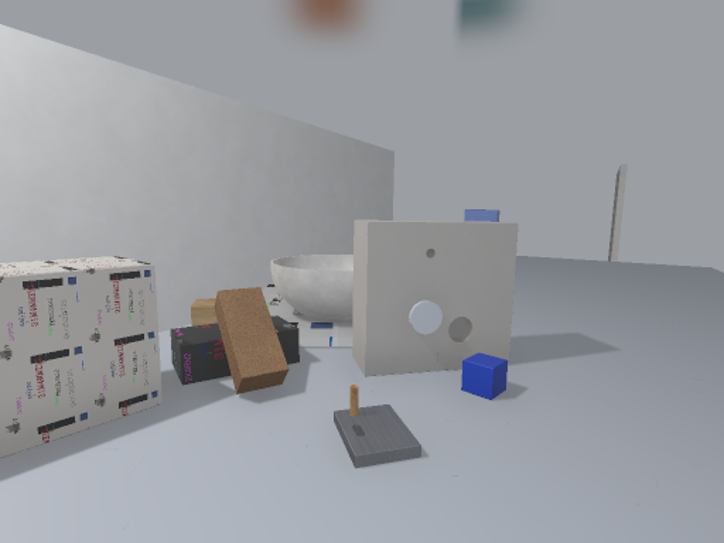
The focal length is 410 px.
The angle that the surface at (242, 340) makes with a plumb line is 50°.
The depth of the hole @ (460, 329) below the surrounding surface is 1.5 centimetres.
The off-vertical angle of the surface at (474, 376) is 0°.
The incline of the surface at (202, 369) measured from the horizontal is 90°.
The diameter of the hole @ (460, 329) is 2.8 centimetres.
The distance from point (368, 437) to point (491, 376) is 13.8 centimetres.
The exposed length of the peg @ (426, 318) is 0.6 centimetres.
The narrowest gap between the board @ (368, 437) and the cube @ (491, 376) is 8.7 centimetres.
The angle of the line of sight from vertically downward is 82°.
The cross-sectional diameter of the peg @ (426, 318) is 3.4 centimetres.
